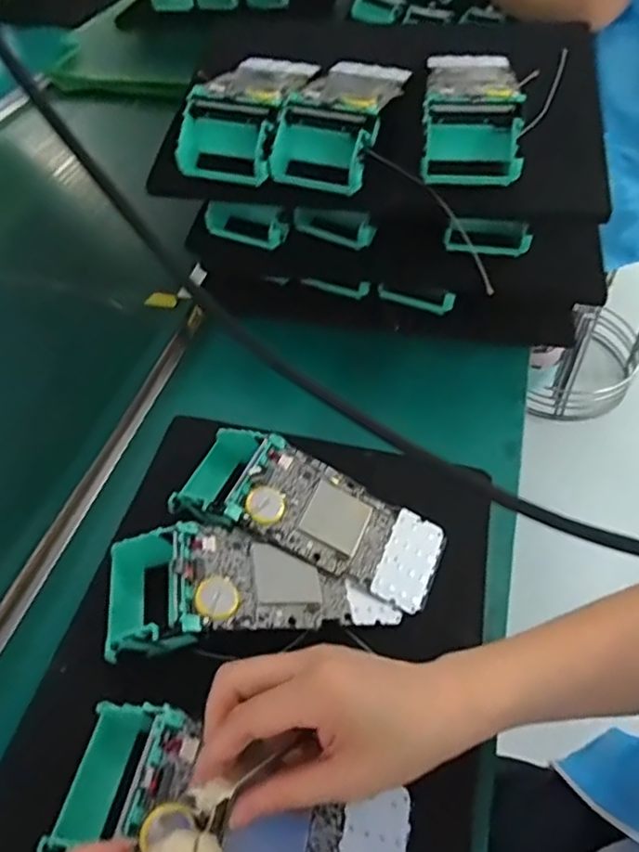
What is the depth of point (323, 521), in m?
0.39
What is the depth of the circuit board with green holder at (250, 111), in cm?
50.8
